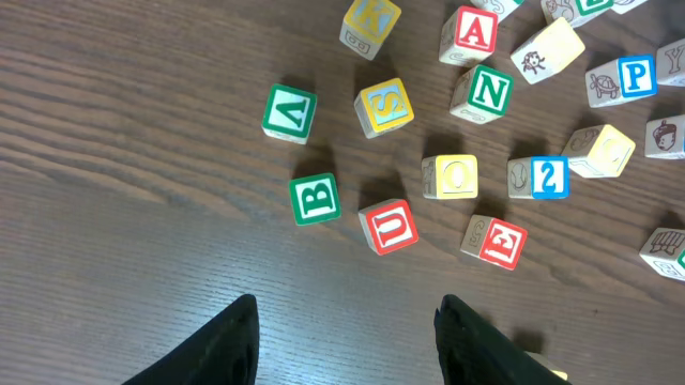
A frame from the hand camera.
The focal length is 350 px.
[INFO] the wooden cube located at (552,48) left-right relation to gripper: Right.
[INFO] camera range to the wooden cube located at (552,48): 10 inches.
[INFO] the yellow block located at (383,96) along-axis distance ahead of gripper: 6 inches.
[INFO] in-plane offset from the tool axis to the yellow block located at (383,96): Right by 1 inch, up by 1 inch.
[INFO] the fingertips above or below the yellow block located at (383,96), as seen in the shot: Below.
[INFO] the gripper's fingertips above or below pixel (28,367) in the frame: Above.
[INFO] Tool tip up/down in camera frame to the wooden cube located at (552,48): Up.
